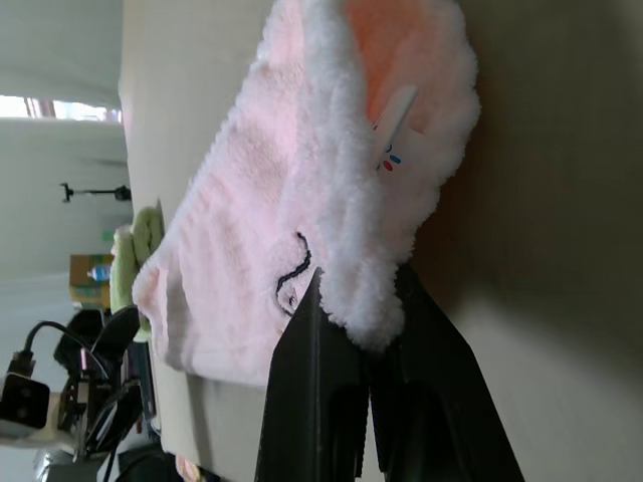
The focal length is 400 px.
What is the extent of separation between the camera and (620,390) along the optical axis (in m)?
0.08

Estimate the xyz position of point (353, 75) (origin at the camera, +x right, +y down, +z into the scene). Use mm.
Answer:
(7, -31, 74)

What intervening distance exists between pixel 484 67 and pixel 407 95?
0.02 m

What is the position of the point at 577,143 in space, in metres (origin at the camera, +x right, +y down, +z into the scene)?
(0.052, -0.019, 0.078)

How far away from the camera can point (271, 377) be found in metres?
0.06

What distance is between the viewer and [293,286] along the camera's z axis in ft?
0.37

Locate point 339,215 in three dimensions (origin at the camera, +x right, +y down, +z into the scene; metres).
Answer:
(0.004, -0.004, 0.068)

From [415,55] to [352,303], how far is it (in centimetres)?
5.5

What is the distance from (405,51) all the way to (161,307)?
31.8 centimetres

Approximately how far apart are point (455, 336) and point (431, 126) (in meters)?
0.04

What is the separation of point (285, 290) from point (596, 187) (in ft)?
0.26

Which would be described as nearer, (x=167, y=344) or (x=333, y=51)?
(x=333, y=51)

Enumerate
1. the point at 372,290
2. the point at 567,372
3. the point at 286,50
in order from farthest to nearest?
the point at 286,50
the point at 567,372
the point at 372,290

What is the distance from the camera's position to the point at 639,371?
7.4cm

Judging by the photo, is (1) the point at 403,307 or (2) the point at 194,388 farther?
(2) the point at 194,388

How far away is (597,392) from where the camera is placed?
0.08 meters

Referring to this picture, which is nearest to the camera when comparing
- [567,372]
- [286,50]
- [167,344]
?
[567,372]

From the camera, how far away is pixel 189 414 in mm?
427

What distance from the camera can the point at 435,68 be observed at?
0.08m

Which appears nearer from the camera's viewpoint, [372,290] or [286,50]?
[372,290]

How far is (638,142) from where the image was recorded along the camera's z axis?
71 mm

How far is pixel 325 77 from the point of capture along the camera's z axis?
76mm

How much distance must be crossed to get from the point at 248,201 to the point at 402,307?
0.391 feet
